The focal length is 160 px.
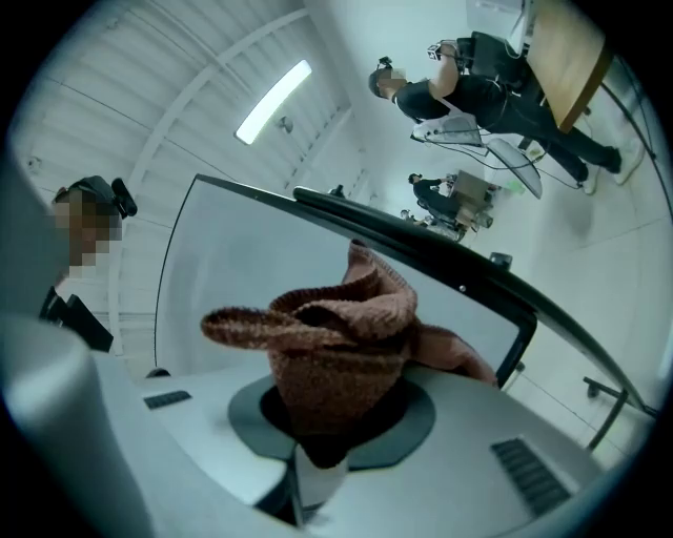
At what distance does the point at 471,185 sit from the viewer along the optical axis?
6.634 feet

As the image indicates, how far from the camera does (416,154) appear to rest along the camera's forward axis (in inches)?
93.36

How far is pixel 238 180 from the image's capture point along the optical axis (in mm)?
1514

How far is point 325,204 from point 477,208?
3288 mm

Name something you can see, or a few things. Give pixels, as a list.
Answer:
- bunched brown cloth [340, 353]
- strip light [274, 99]

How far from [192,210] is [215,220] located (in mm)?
179

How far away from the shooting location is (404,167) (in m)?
2.894

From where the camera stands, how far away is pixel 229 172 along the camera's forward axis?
1390mm

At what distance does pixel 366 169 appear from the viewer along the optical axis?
364.9 centimetres

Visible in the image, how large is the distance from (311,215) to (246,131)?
1510 millimetres

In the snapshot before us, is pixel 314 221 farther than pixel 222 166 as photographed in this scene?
No

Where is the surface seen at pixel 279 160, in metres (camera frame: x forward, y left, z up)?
(1.790, 0.728, 1.408)

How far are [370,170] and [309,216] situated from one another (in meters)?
4.309

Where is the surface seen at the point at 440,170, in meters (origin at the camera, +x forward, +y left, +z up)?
(2.389, -1.975, 1.818)

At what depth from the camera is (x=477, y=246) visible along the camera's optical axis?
2087mm

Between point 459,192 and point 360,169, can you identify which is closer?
point 459,192

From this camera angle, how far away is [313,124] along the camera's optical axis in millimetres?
1840

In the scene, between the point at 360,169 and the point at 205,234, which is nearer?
the point at 205,234
